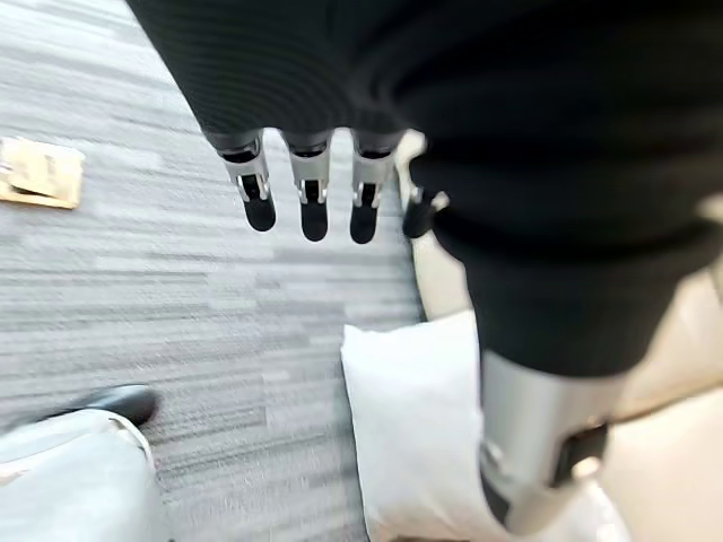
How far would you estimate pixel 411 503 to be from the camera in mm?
589

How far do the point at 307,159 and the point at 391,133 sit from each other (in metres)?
0.061

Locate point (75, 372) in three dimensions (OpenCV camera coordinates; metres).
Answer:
(-0.406, 0.111, 0.491)

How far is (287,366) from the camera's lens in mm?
632

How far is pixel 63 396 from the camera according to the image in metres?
0.477

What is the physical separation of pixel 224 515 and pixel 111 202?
0.521 meters

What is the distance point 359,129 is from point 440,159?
0.040 metres

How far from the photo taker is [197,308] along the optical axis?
0.590 meters

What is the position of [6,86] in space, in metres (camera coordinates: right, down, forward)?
(-0.572, -0.325, 0.545)

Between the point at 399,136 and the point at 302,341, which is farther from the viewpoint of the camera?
the point at 302,341

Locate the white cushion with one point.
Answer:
(419, 417)

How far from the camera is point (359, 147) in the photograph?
0.125 meters

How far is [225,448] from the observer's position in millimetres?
560

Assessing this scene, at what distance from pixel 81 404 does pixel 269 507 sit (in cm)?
31.3

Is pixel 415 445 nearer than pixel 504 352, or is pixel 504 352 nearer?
pixel 504 352

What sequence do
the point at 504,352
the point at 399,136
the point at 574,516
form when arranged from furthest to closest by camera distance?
the point at 574,516, the point at 399,136, the point at 504,352

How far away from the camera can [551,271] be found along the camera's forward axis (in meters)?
0.054

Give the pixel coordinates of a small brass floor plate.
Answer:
(40, 173)

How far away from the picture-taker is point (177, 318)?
1.878 ft
